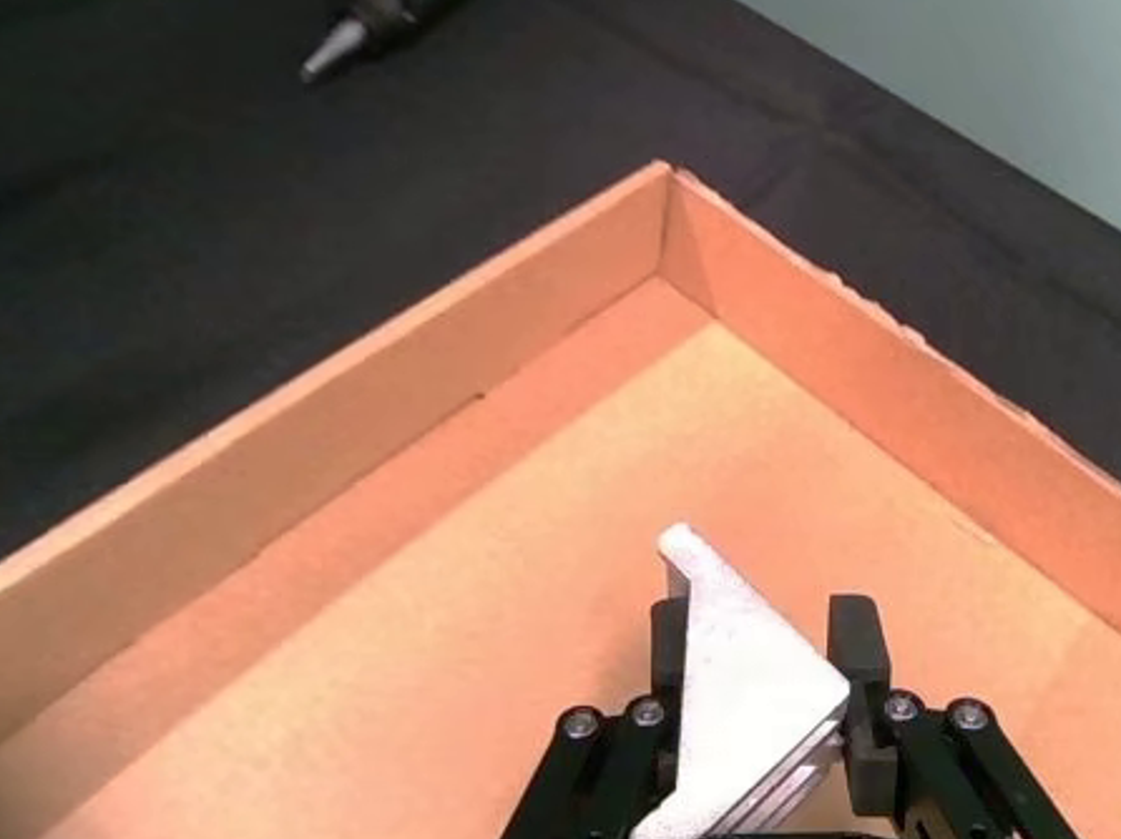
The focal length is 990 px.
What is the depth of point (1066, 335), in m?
0.296
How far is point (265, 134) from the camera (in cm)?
30.7
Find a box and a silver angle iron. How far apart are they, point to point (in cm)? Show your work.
Box: at (390, 413), depth ≈ 22.8 cm
Silver angle iron: at (737, 669), depth ≈ 13.9 cm
Difference in the image plane ≈ 8.0 cm
Depth difference = 22.8 - 13.9 = 8.9 cm
Distance = √(difference in the image plane² + depth difference²) = √(8.0² + 8.9²) = 12.0 cm
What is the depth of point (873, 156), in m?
0.337
